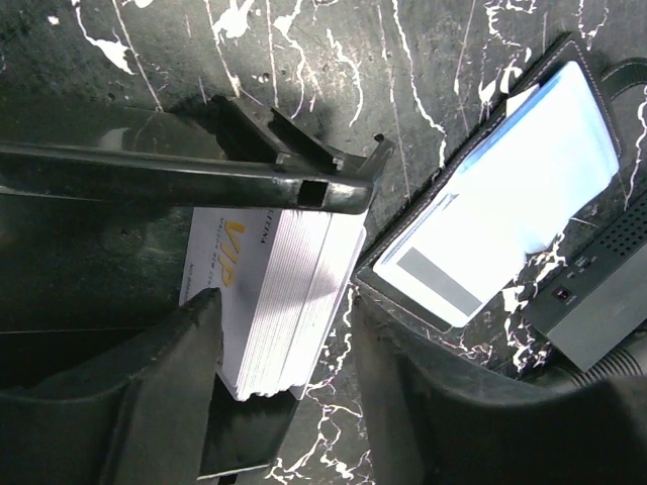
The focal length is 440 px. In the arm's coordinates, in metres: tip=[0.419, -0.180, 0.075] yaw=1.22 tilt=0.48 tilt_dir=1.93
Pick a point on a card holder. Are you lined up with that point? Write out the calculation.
Card holder: at (637, 71)
Going straight down, the gripper lands at: (284, 298)
Gap right in the picture: about 0.210 m
Gap up in the picture: about 0.052 m
Picture right, in the arm's axes = (cos(yaw), sin(yaw)) = (cos(1.22), sin(1.22)) = (0.344, 0.939)
Picture up, in the arm's axes = (-sin(yaw), cos(yaw)) = (-0.939, 0.344)
Move = gap right * picture right + gap up * picture up = 0.210 * (0.344, 0.939) + 0.052 * (-0.939, 0.344) = (0.023, 0.215) m
New position = tip + move = (0.419, -0.180) + (0.023, 0.215) = (0.442, 0.035) m
Length of the move = sqrt(0.023^2 + 0.215^2) = 0.216 m
Lined up (within 0.02 m)? 0.216 >= 0.02, so no
